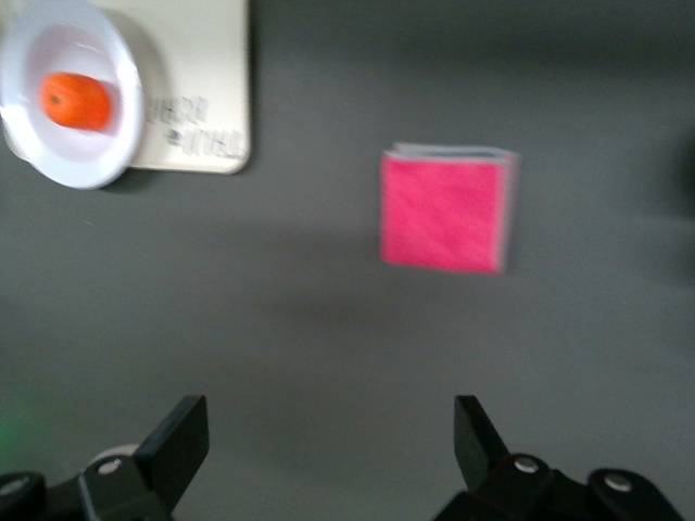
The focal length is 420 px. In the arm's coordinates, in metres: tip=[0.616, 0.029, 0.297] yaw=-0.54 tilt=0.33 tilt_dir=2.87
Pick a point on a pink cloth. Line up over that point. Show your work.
Pink cloth: at (446, 211)
Going straight down, the gripper lands at: (425, 264)
Gap right in the image ≈ 0.021 m
Gap up in the image ≈ 0.056 m
Image right, in the arm's axes = (cos(yaw), sin(yaw)) = (cos(-0.54), sin(-0.54)) = (0.858, -0.514)
Image up, in the arm's axes = (-sin(yaw), cos(yaw)) = (0.514, 0.858)
Move = gap right × image right + gap up × image up = 0.021 × (0.858, -0.514) + 0.056 × (0.514, 0.858) = (0.047, 0.037) m
Target = tip + move = (0.616, 0.029) + (0.047, 0.037) = (0.663, 0.066) m
Length of the move = √(0.047² + 0.037²) = 0.060 m
Lined up before the move (within 0.02 m)? 0.060 ≥ 0.02, so no
